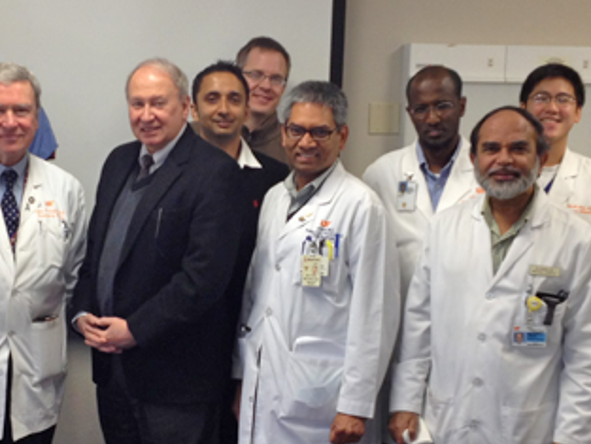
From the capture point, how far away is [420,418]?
9.22 ft

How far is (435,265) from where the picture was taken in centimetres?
280

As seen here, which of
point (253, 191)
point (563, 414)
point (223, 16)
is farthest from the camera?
point (223, 16)

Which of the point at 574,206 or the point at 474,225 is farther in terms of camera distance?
the point at 574,206

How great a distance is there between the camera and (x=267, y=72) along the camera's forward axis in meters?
3.52

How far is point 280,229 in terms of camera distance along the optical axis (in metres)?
2.85

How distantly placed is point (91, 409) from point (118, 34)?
1.49 metres

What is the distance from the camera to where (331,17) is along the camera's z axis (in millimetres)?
4033

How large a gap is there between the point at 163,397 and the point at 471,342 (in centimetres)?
85

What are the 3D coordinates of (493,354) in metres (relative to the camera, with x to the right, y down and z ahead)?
(0.51, 0.35, 2.66)

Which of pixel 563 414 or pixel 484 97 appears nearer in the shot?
pixel 563 414

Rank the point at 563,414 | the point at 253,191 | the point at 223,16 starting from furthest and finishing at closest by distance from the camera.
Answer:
the point at 223,16, the point at 253,191, the point at 563,414

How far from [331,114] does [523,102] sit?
3.14 feet

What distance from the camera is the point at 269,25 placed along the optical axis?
3962 millimetres

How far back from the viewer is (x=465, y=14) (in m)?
4.28

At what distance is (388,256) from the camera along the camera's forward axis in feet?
9.27

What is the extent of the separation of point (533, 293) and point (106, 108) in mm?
1877

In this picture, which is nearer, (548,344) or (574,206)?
(548,344)

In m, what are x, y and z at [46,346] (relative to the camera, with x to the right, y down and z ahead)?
(-0.72, 0.36, 2.77)

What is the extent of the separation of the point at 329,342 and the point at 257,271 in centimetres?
31

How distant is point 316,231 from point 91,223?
2.25ft

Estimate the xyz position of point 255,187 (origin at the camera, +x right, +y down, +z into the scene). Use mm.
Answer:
(-131, -109, 3189)

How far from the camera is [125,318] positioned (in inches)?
108
